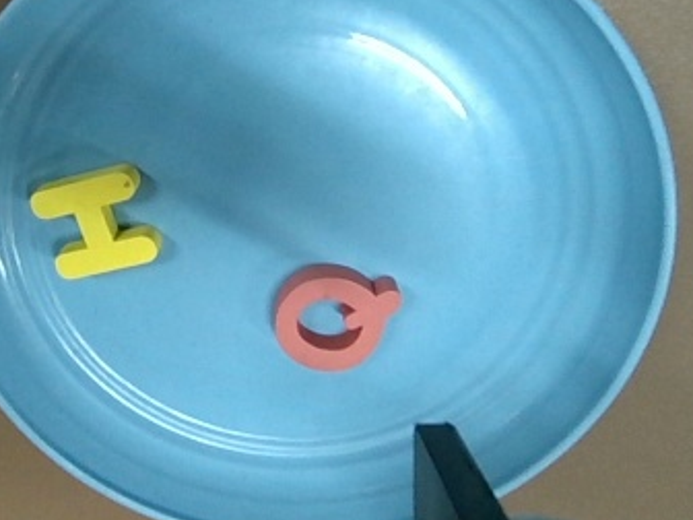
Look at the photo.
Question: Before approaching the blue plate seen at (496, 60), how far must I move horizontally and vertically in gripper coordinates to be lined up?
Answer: Right by 81 mm and up by 76 mm

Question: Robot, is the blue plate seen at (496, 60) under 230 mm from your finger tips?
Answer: Yes

